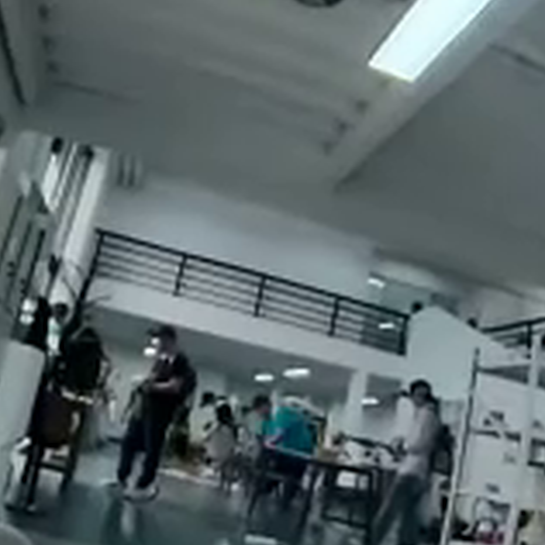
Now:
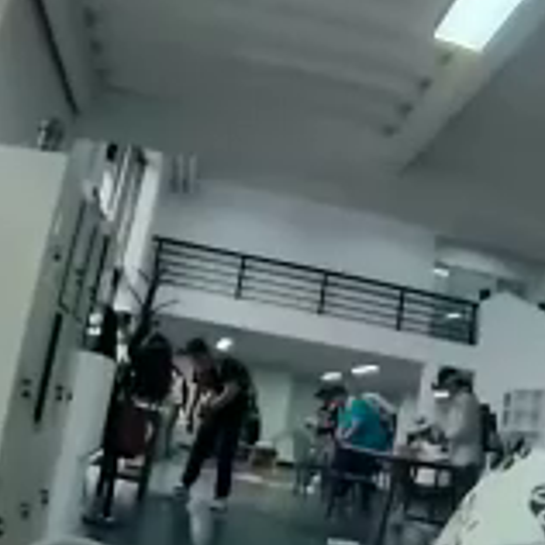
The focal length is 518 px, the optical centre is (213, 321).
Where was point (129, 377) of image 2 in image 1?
[58, 368]
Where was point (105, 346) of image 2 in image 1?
[35, 336]
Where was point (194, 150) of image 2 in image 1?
[139, 148]
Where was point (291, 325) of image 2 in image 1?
[226, 326]
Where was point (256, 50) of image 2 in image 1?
[203, 59]
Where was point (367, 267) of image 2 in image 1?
[304, 273]
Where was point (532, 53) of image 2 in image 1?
[466, 85]
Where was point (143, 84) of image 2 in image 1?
[92, 80]
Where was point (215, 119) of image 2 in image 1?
[160, 121]
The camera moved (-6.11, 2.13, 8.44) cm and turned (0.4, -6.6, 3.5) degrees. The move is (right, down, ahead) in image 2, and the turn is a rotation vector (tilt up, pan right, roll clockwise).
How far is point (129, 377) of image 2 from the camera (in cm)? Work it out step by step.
In image 1: (58, 368)
Lens distortion: small
Without the rotation = (58, 368) rotated by (-0.4, 6.6, -3.5) degrees = (124, 378)
Shift in x = 124 - 129 = -5 px, too small to triangulate
Depth by eye ≈ 327.9 cm
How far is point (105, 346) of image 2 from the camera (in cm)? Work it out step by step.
In image 1: (35, 336)
Lens distortion: small
Without the rotation = (35, 336) rotated by (-0.4, 6.6, -3.5) degrees = (101, 348)
Shift in x = 101 - 105 = -4 px, too small to triangulate
Depth by eye ≈ 309.5 cm
